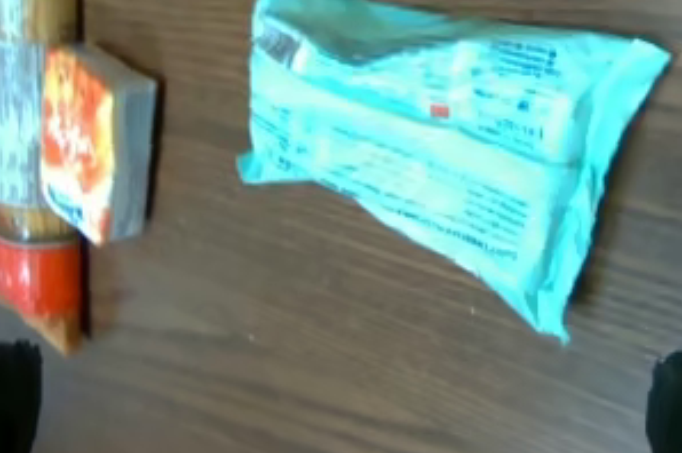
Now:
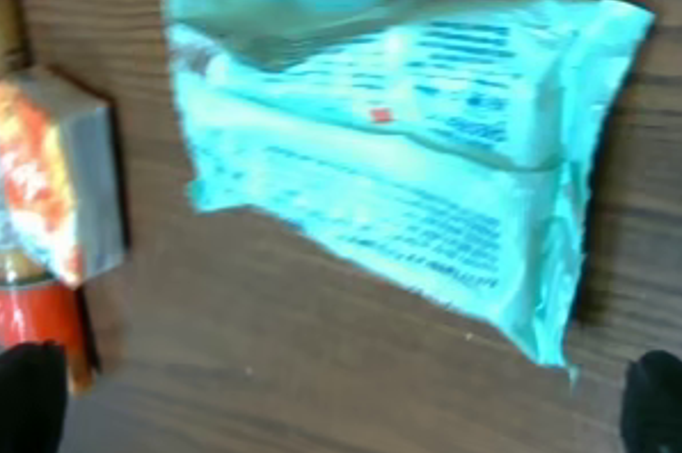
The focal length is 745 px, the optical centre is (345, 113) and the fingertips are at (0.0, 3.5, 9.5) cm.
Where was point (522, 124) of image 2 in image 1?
[559, 129]
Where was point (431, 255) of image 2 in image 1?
[465, 229]
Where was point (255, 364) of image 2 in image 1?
[257, 331]
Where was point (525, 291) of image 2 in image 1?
[539, 266]
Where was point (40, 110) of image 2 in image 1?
[96, 80]
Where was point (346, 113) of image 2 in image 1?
[409, 106]
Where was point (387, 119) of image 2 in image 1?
[444, 114]
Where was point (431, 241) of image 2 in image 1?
[467, 218]
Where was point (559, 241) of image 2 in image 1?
[573, 226]
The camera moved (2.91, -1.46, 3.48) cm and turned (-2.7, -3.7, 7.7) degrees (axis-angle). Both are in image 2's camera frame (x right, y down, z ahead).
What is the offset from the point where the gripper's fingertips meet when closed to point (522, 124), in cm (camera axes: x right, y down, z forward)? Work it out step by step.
In image 1: (559, 129)
Lens distortion: small
Corrected for the turn = (559, 129) rotated by (2.7, 3.7, -7.7) degrees = (610, 61)
Disparity in x = 610 − 522 = 88 px
Pixels from centre = 610 − 345 = 265 px
Depth = (focal length × move right − pixels from centre × move ahead) ÷ disparity = (745 × 2.91 − 265 × 3.48) ÷ 88 = (2167.95 − 922.2) ÷ 88 = 1245.75 ÷ 88 = 14.2 cm
Right of the camera = (x − centre x) × depth ÷ focal length = (522 − 345) × 14.2 ÷ 745 = 3.4 cm
Down from the camera = (y − centre y) × depth ÷ focal length = (124 − 113) × 14.2 ÷ 745 = 0.2 cm
Offset = (right, down, depth) − fingertips = (3.4, 0.2, 14.2) − (0.0, 3.5, 9.5) = (3.4, -3.3, 4.7) cm
Is that point where the fingertips would close? no
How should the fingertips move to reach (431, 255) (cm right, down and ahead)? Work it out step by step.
In image 1: (465, 229)
Lens distortion: small
Corrected for the turn = (465, 229) rotated by (2.7, 3.7, -7.7) degrees = (526, 174)
Disparity in x = 526 − 431 = 95 px
Pixels from centre = 526 − 345 = 181 px
Depth = (focal length × move right − pixels from centre × move ahead) ÷ disparity = (745 × 2.91 − 181 × 3.48) ÷ 95 = (2167.95 − 629.88) ÷ 95 = 1538.07 ÷ 95 = 16.2 cm
Right of the camera = (x − centre x) × depth ÷ focal length = (431 − 345) × 16.2 ÷ 745 = 1.9 cm
Down from the camera = (y − centre y) × depth ÷ focal length = (255 − 113) × 16.2 ÷ 745 = 3.1 cm
Offset = (right, down, depth) − fingertips = (1.9, 3.1, 16.2) − (0.0, 3.5, 9.5) = (1.9, -0.4, 6.7) cm
Is that point where the fingertips would close? no
